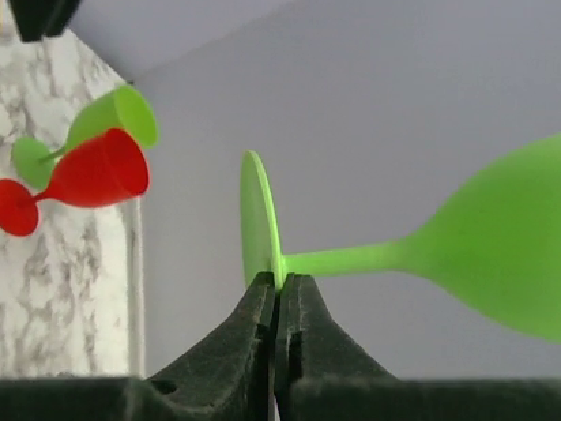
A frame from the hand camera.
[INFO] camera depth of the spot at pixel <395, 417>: 3.3 cm
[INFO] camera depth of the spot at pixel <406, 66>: 81.6 cm
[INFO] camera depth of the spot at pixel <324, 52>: 89.2 cm
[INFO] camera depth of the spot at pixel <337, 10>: 91.9 cm
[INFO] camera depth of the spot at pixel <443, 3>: 83.5 cm
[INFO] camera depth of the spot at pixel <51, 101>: 81.1 cm
